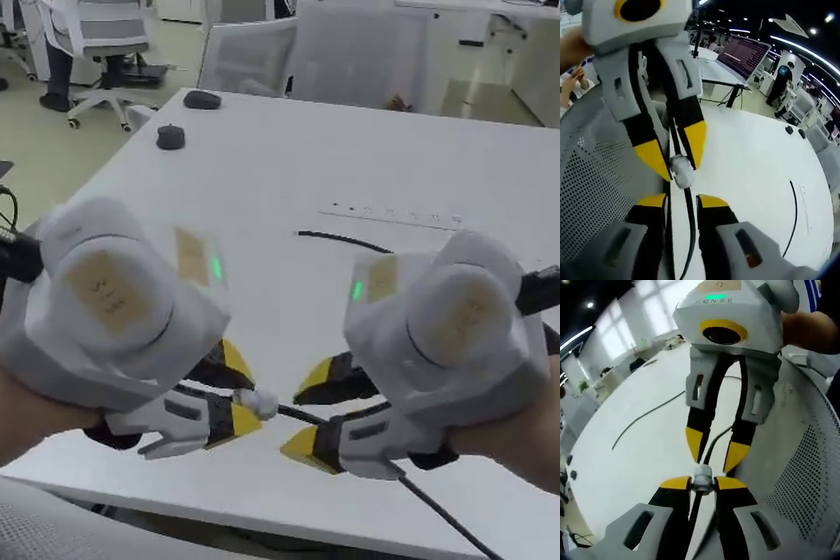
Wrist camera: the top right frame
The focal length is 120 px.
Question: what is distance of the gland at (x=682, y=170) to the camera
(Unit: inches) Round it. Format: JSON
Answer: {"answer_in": 4}

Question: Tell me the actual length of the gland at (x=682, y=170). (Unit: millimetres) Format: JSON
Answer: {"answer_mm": 31}

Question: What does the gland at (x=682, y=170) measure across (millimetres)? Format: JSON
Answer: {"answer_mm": 17}

